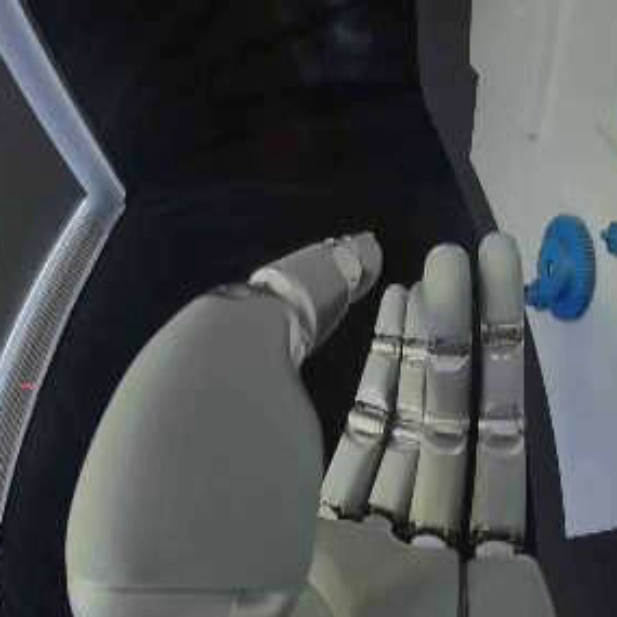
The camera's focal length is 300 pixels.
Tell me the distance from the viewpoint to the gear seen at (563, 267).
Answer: 6.2in
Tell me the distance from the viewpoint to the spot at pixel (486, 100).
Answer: 11.0in
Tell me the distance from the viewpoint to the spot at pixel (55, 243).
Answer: 44.9in
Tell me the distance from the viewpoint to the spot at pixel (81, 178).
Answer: 48.7in
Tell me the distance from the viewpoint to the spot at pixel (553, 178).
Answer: 6.9in
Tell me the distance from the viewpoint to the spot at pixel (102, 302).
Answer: 42.7in
